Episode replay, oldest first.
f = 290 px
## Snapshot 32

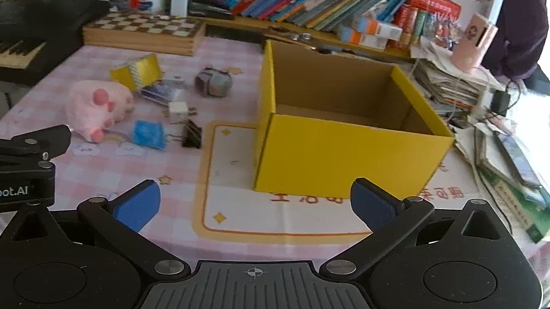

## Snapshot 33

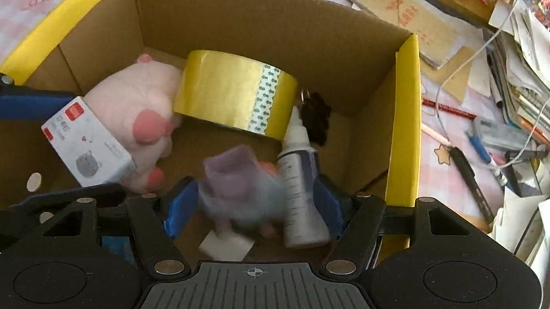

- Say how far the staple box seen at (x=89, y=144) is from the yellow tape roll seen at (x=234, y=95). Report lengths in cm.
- 8.6 cm
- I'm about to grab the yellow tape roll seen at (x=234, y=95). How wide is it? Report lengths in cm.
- 4.2 cm
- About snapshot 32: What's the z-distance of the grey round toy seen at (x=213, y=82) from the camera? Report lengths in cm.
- 49.3 cm
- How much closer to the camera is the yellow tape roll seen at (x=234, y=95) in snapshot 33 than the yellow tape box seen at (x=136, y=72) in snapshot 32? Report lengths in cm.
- 26.3 cm
